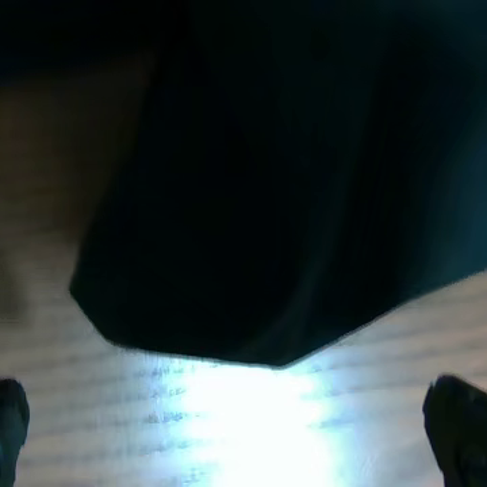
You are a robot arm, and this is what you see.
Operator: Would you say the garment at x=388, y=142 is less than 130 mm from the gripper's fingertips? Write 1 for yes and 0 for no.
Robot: 1
